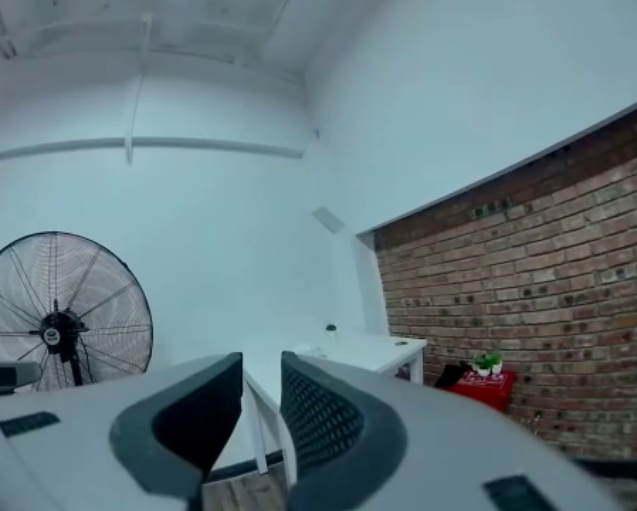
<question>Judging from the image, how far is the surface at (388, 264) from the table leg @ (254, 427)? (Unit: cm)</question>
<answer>About 128.2 cm, straight-line.</answer>
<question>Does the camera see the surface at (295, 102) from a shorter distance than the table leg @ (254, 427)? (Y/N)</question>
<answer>N.</answer>
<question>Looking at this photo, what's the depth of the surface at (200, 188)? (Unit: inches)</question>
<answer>Its depth is about 43.5 in.</answer>
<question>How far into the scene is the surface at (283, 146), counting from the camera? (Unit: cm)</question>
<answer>143.0 cm.</answer>
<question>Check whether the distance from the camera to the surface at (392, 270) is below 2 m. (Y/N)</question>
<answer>Y.</answer>
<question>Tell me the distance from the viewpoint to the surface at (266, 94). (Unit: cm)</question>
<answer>I'd estimate 146.4 cm.</answer>
